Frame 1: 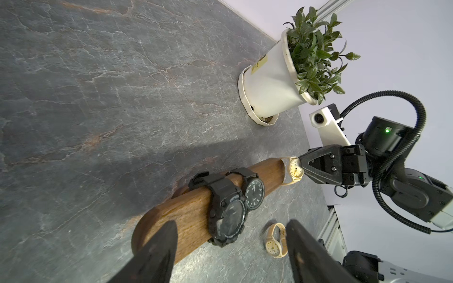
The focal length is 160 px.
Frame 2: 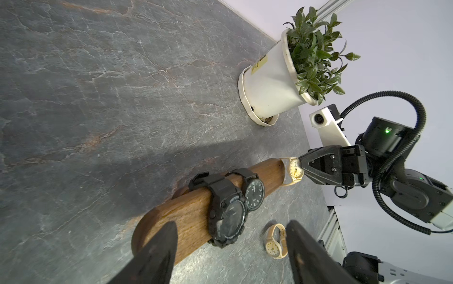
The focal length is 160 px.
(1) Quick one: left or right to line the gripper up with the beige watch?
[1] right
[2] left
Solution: [1]
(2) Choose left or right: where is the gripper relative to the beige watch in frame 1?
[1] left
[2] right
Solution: [1]
